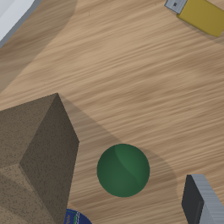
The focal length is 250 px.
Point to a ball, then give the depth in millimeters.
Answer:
(122, 170), 174 millimeters

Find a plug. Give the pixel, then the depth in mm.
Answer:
[198,12], 163 mm

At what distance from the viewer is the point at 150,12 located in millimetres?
171

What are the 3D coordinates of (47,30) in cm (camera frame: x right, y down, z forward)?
(-4.4, -5.5, 17.4)

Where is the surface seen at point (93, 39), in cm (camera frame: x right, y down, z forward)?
(-1.3, -5.0, 17.7)

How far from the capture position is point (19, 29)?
0.173 m

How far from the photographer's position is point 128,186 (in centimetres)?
17.4

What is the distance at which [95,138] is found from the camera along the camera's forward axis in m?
0.207

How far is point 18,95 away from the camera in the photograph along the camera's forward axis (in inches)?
7.52

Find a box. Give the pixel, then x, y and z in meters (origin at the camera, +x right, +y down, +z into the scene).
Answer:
(13, 172), at (-0.043, 0.026, 0.103)

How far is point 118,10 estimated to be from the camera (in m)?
0.170

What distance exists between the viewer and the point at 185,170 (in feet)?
0.728

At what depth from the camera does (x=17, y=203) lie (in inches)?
4.32
